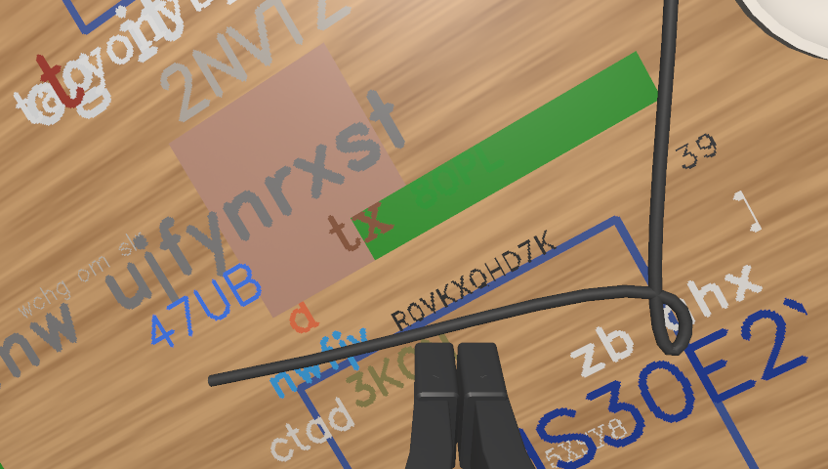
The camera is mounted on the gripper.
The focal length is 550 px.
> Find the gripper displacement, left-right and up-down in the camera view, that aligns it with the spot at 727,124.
Correction is 10.6 cm right and 2.3 cm up.
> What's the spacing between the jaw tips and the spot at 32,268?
Around 21.1 cm, I'd say.
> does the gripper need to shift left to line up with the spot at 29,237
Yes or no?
Yes.
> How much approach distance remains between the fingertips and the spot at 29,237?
Roughly 12.1 cm.
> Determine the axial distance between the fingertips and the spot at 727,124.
10.4 cm forward.
